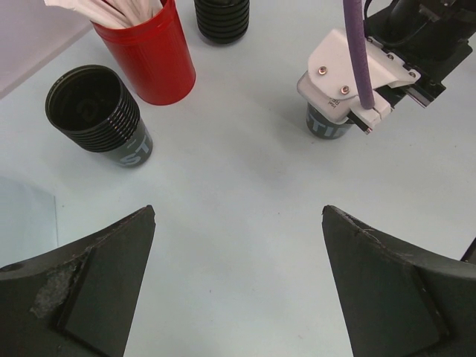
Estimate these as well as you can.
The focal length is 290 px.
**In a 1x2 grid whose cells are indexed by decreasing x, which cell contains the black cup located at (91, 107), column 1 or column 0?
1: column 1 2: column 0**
1

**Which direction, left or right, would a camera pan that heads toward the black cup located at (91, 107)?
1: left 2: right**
1

